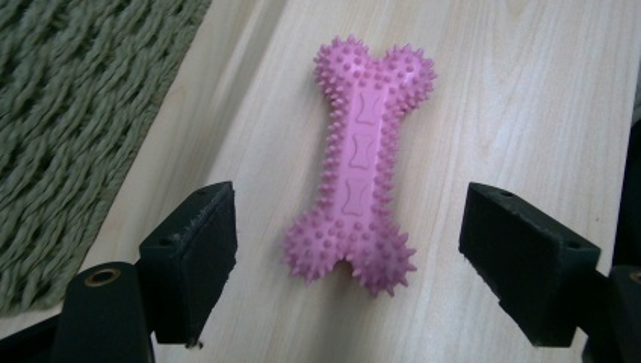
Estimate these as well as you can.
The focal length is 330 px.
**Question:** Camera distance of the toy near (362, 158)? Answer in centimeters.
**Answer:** 14.2 centimetres

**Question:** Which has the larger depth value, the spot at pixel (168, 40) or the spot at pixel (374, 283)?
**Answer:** the spot at pixel (168, 40)

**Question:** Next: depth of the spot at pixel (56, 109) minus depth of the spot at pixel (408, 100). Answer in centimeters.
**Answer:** -2.9 centimetres

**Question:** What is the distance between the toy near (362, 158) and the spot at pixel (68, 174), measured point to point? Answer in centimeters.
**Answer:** 12.7 centimetres

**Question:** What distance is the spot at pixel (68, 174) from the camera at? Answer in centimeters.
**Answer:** 14.0 centimetres

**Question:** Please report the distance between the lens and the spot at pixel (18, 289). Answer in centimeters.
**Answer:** 13.9 centimetres

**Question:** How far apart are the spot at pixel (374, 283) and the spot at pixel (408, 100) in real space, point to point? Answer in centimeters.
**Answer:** 8.4 centimetres

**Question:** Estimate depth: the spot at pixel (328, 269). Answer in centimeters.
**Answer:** 13.4 centimetres

